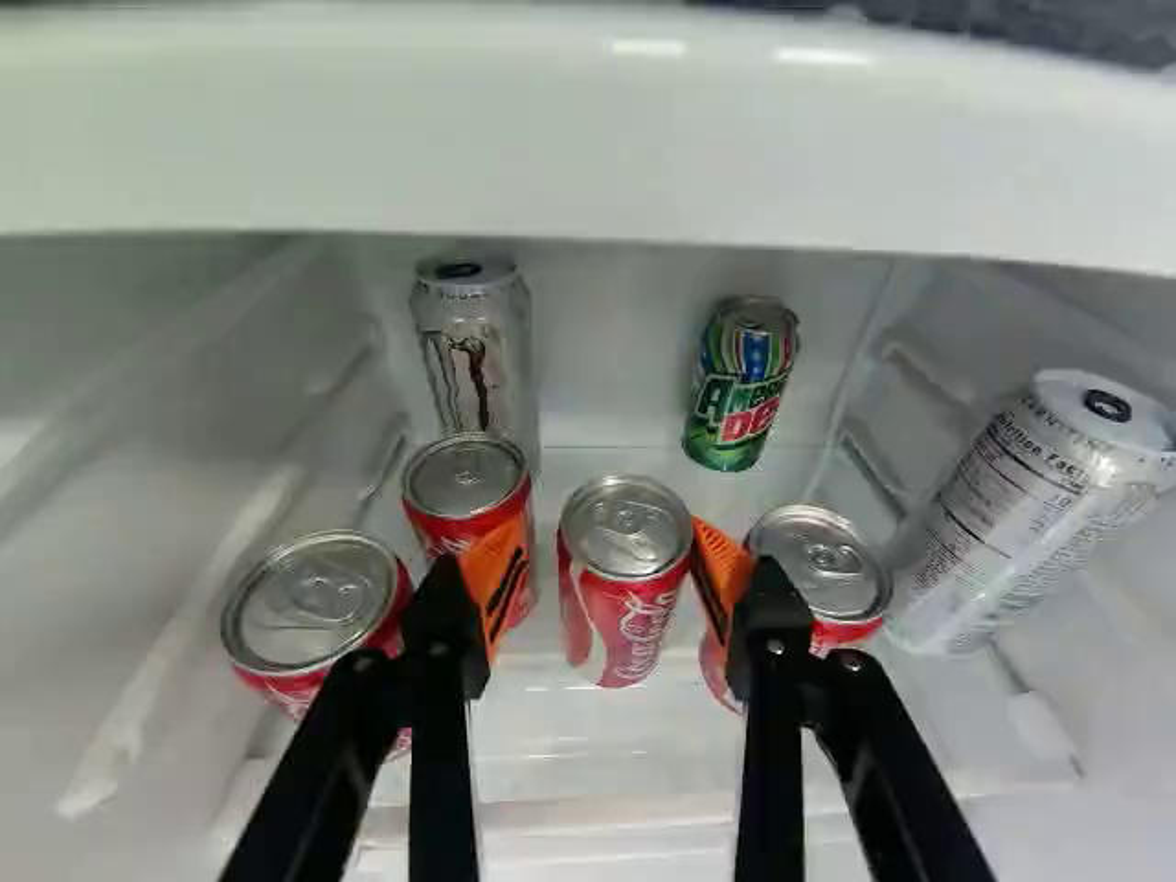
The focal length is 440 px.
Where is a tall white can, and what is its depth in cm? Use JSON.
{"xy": [1029, 522], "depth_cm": 17.6}
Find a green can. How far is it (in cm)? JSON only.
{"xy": [739, 395], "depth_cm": 30.0}
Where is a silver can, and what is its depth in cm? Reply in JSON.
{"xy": [478, 368], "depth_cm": 24.6}
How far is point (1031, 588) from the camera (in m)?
0.193
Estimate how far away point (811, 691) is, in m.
0.114
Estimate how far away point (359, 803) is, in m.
0.105
